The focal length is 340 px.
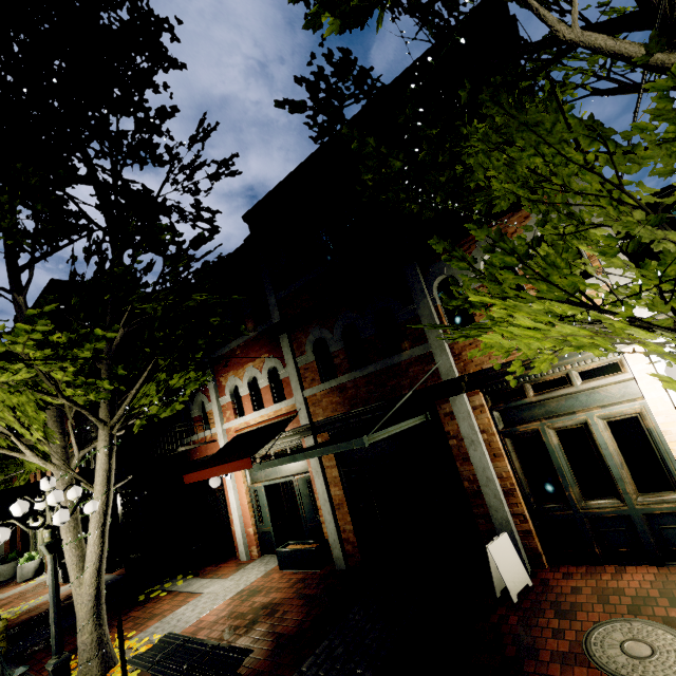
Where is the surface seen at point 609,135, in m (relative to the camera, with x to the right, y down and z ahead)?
(1.52, -1.13, 1.89)

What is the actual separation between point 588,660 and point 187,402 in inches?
499

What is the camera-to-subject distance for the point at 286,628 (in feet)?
20.0

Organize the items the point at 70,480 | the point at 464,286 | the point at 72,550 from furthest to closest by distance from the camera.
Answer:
the point at 70,480 → the point at 72,550 → the point at 464,286

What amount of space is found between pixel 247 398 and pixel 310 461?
3475 millimetres

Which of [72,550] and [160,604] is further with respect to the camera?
[160,604]

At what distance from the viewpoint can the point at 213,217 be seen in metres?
12.4

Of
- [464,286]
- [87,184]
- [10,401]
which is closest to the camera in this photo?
[464,286]

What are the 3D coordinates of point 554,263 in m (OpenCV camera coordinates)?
(1.22, -0.42, 1.91)

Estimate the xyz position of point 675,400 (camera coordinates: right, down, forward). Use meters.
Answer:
(4.68, 0.87, 4.69)

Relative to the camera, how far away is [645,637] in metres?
3.76

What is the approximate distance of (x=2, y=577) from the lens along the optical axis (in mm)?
19016

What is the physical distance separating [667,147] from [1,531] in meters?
8.99

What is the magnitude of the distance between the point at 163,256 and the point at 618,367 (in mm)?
7716

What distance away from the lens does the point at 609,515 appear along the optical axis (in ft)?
17.3

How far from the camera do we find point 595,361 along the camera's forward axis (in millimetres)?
5430

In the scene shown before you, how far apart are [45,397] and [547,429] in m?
9.07

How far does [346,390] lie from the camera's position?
8.20m

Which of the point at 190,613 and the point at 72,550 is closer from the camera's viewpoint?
the point at 72,550

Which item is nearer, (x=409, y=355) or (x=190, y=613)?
(x=409, y=355)

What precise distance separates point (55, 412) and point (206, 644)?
5.89 m

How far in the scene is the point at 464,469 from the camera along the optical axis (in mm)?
6543

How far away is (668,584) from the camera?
14.9ft
